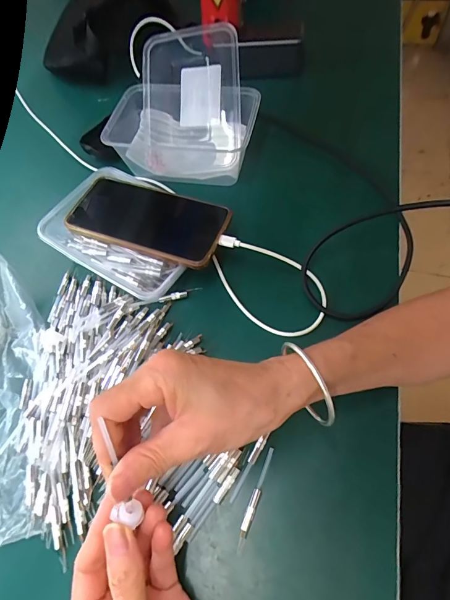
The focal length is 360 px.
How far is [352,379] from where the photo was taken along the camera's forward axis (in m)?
0.254

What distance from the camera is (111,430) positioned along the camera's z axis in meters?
0.205

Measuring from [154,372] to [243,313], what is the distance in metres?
0.161

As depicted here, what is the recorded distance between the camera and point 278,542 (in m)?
0.261

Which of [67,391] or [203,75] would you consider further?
[203,75]

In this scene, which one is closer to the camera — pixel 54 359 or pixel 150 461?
pixel 150 461

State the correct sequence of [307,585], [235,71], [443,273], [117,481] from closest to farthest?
1. [117,481]
2. [307,585]
3. [235,71]
4. [443,273]

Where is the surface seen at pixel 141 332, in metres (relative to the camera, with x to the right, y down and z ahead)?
(-0.078, 0.030, 0.340)

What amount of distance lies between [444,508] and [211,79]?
54.8 centimetres

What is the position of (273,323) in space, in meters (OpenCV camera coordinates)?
(0.046, 0.022, 0.343)

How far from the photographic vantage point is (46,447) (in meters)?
0.294

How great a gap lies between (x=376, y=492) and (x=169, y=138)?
463 millimetres

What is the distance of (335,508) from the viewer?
10.74 inches

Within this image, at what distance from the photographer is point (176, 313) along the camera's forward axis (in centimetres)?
36.1

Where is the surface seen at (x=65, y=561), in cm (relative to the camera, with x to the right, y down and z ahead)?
(-11.6, 19.0, 26.5)

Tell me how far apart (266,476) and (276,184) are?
33.7 cm

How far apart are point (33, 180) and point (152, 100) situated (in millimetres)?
203

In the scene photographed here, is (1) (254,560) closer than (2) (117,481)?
No

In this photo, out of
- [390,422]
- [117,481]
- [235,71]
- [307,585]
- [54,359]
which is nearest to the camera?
[117,481]

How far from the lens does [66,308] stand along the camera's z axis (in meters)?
0.370

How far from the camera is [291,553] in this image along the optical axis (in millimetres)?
259

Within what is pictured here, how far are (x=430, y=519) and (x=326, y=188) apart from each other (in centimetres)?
37.9

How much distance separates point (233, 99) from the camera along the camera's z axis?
1.489 feet
